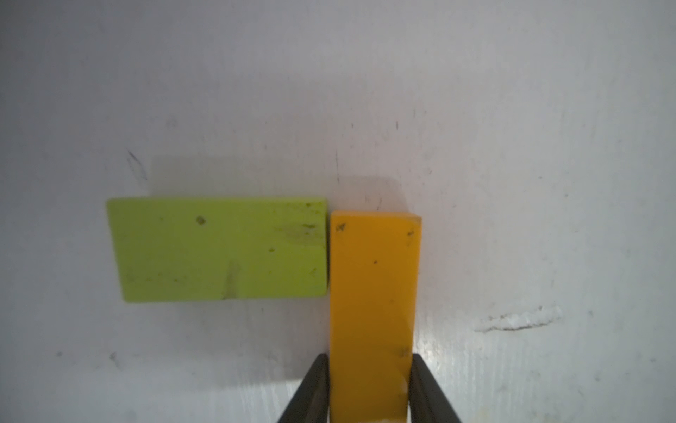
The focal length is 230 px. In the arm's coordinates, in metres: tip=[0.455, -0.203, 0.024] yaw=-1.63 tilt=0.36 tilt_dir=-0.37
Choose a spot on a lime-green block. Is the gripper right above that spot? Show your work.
Lime-green block: pixel (195, 249)
Where the gripper would land: (356, 358)
Offset right in the image ≈ -0.049 m
Offset up in the image ≈ 0.046 m
Image right, in the arm's axes = (cos(yaw), sin(yaw)) = (cos(-1.63), sin(-1.63)) = (-0.059, -0.998)
Image up, in the arm's axes = (-sin(yaw), cos(yaw)) = (0.998, -0.059)
Move = offset right × image right + offset up × image up = -0.049 × (-0.059, -0.998) + 0.046 × (0.998, -0.059) = (0.049, 0.046) m
New position = tip + move = (0.455, -0.203) + (0.049, 0.046) = (0.504, -0.157) m
Distance to move = √(0.049² + 0.046²) = 0.067 m
Lined up (within 0.02 m)? 0.067 ≥ 0.02, so no
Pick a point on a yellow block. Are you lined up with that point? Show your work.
Yellow block: pixel (374, 281)
Where the gripper would land: (356, 358)
Offset right in the image ≈ 0.004 m
Offset up in the image ≈ 0.035 m
Image right, in the arm's axes = (cos(yaw), sin(yaw)) = (cos(-1.63), sin(-1.63)) = (-0.059, -0.998)
Image up, in the arm's axes = (-sin(yaw), cos(yaw)) = (0.998, -0.059)
Move = offset right × image right + offset up × image up = 0.004 × (-0.059, -0.998) + 0.035 × (0.998, -0.059) = (0.035, -0.006) m
New position = tip + move = (0.455, -0.203) + (0.035, -0.006) = (0.490, -0.209) m
Distance to move = √(0.035² + (-0.006)²) = 0.036 m
Lined up (within 0.02 m)? 0.036 ≥ 0.02, so no
